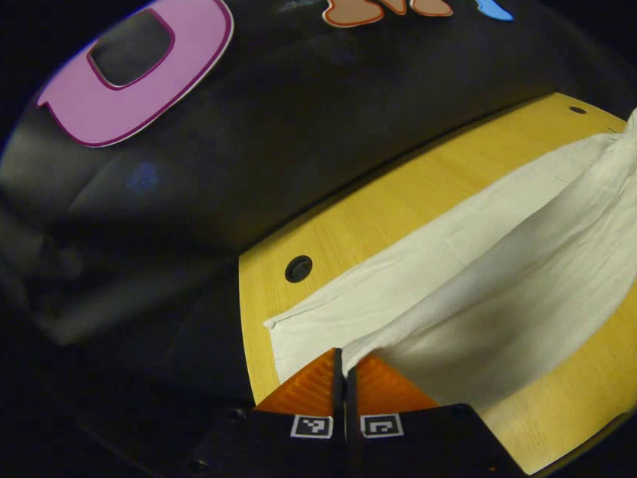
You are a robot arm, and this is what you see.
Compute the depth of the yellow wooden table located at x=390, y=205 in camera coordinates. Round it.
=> about 38 centimetres
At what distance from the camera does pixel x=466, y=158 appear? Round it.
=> about 36 centimetres
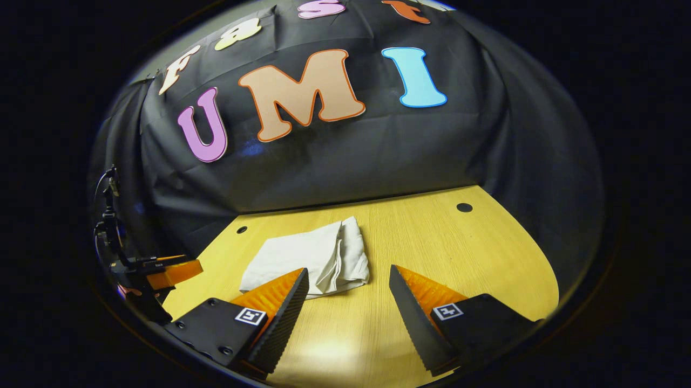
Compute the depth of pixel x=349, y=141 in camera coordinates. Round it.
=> about 53 centimetres
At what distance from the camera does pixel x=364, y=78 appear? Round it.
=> about 40 centimetres
